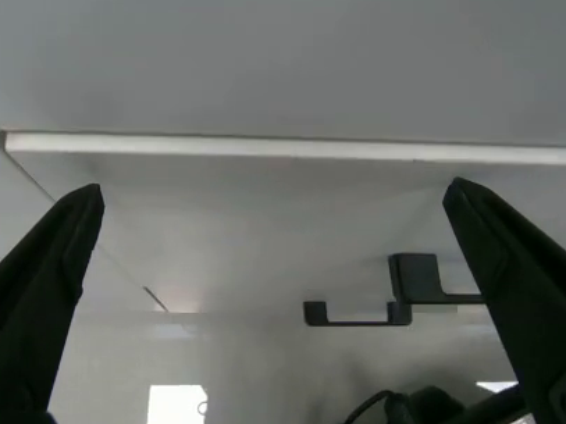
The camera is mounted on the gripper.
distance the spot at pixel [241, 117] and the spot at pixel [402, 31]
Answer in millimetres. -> 43 mm.
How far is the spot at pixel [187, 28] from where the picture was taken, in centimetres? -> 8.6 cm.
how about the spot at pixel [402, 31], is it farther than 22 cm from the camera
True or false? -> False.
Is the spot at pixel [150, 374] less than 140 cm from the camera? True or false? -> True.
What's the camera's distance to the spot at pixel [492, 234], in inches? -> 4.3 in.
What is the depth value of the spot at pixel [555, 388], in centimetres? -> 8.9 cm.
